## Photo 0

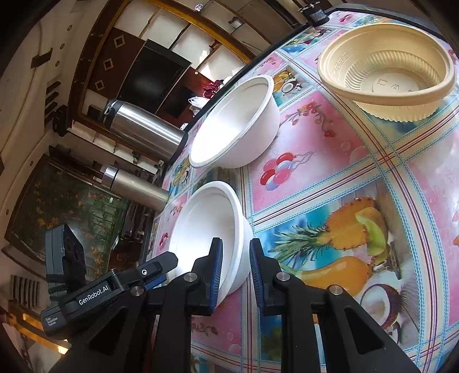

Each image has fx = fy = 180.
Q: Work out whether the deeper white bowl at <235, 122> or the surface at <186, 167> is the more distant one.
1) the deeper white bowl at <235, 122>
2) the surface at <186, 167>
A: 2) the surface at <186, 167>
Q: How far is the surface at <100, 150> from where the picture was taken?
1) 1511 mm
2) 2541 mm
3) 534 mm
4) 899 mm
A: 2) 2541 mm
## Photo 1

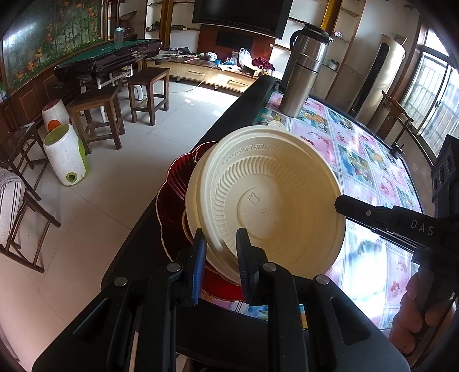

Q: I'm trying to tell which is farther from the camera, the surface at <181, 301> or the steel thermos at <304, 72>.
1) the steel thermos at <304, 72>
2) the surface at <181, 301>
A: 1) the steel thermos at <304, 72>
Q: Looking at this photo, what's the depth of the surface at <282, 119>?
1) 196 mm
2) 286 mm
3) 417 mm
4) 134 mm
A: 3) 417 mm
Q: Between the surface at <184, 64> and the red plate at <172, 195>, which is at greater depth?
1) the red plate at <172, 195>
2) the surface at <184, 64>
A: 2) the surface at <184, 64>
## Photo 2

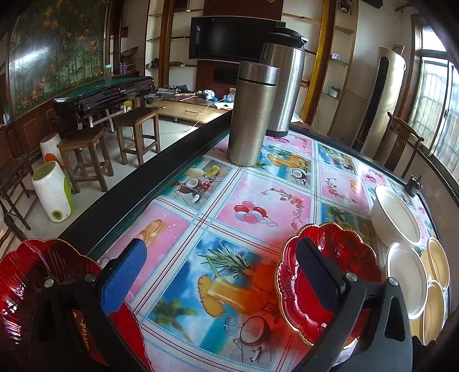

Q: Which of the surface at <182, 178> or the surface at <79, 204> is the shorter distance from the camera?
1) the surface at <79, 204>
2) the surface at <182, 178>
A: 2) the surface at <182, 178>
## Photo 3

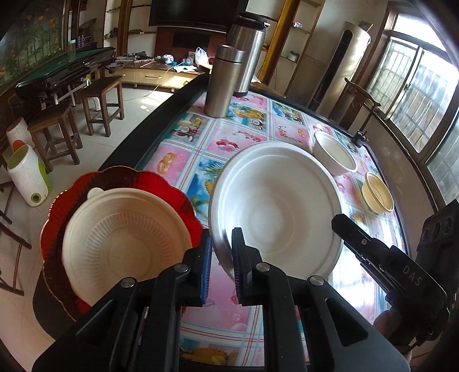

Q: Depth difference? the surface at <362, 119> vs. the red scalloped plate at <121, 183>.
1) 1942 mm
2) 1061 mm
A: 2) 1061 mm
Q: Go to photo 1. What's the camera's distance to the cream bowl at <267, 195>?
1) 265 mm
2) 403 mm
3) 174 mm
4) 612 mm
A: 3) 174 mm
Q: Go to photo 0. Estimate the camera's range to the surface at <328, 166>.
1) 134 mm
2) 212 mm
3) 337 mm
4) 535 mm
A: 1) 134 mm
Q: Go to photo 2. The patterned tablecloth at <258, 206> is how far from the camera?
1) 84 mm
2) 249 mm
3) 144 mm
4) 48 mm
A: 2) 249 mm
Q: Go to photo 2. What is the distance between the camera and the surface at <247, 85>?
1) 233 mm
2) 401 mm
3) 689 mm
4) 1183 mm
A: 1) 233 mm
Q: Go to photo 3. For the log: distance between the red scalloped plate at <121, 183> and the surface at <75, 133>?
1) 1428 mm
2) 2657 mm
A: 1) 1428 mm
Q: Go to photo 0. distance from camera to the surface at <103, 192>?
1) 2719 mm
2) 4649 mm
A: 1) 2719 mm
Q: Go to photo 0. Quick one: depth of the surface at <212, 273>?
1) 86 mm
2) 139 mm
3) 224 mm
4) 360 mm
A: 1) 86 mm
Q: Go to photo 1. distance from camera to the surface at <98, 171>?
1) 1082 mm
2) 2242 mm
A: 1) 1082 mm
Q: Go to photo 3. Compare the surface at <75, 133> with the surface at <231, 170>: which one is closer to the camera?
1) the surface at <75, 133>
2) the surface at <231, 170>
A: 2) the surface at <231, 170>
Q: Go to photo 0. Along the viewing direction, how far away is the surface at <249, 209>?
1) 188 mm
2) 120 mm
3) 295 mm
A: 1) 188 mm
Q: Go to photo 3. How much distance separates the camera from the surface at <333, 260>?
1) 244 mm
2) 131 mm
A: 2) 131 mm
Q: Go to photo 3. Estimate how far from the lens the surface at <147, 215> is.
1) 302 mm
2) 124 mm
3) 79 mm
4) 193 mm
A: 4) 193 mm
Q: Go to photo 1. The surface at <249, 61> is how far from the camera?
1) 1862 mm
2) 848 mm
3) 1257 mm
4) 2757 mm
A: 1) 1862 mm
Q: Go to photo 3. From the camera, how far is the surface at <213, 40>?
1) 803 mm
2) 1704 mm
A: 2) 1704 mm
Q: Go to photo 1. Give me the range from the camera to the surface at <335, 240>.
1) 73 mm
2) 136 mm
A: 2) 136 mm
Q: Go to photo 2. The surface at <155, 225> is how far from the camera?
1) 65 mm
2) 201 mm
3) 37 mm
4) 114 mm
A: 2) 201 mm
